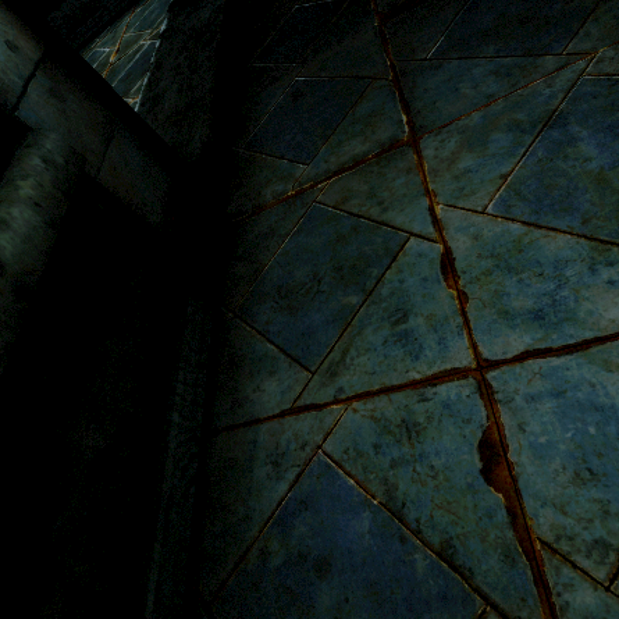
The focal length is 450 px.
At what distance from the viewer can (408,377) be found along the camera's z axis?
1254 millimetres

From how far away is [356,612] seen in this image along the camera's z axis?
1047mm

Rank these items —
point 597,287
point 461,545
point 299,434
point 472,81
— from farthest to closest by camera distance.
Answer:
point 472,81
point 299,434
point 597,287
point 461,545

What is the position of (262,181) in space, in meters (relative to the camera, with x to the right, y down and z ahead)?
(-0.22, -0.60, 2.03)

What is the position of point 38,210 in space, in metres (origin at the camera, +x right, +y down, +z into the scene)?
(-0.72, -0.26, 1.13)

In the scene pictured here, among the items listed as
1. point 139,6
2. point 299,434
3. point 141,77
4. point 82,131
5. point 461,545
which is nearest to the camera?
point 461,545

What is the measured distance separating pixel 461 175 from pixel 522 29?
0.73 meters

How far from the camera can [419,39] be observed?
79.9 inches

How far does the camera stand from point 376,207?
1624 millimetres

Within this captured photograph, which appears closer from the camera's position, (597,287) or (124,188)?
(597,287)

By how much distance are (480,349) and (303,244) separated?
0.80 metres

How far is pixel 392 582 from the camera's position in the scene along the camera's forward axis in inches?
41.0

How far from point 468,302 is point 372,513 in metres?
0.62

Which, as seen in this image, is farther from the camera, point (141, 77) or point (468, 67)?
point (141, 77)

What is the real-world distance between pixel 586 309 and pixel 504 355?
214 mm

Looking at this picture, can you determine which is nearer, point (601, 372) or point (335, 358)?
point (601, 372)

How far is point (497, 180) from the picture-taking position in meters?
1.42

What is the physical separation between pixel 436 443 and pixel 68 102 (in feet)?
5.49

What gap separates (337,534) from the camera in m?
1.15

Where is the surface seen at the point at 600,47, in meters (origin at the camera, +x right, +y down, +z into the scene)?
(0.95, -0.86, 1.49)

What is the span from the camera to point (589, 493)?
0.95 meters

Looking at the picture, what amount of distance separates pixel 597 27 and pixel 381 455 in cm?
160

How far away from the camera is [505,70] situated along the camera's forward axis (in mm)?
1662
